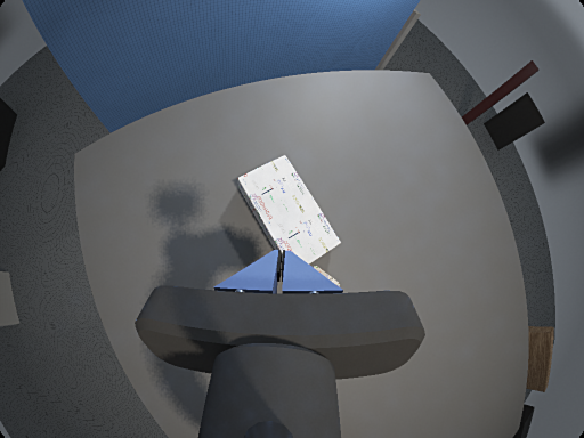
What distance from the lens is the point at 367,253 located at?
1.206 ft

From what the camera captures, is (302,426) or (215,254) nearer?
(302,426)

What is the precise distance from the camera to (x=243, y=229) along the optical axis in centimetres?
33.8

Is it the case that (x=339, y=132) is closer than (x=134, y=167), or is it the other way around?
(x=134, y=167)

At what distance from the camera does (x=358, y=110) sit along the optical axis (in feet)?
1.449

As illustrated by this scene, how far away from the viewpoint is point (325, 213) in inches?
14.54

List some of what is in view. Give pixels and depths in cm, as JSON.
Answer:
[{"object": "box", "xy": [288, 210], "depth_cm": 31.6}]

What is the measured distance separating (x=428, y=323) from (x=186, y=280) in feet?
1.483

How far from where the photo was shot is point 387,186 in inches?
16.03

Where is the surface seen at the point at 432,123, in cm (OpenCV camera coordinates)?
(38.5, -26.0, 49.2)

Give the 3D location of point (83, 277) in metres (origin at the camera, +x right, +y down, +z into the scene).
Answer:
(-1.357, 0.383, 0.981)

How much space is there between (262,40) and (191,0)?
253 millimetres

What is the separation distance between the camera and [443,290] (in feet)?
1.255

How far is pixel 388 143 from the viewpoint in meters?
0.435

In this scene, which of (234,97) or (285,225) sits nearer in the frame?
(285,225)

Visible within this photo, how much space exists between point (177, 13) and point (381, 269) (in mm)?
694

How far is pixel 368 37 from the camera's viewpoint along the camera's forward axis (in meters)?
0.593

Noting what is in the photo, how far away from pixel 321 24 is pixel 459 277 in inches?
30.88
